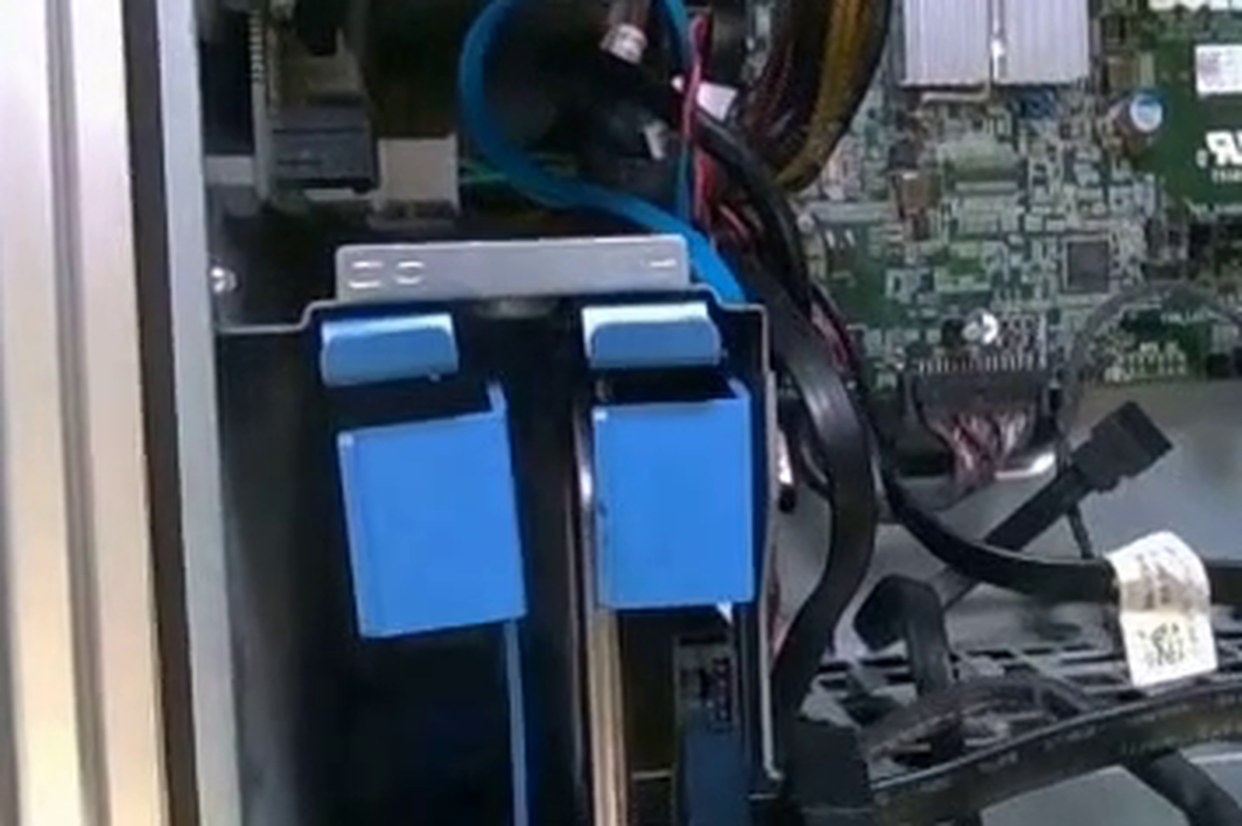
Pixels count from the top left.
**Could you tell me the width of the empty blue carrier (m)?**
0.021

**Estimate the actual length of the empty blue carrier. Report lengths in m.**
0.040

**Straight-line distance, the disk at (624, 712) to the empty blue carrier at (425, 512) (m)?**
0.038

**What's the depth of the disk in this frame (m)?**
0.182

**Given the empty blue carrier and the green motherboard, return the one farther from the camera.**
green motherboard

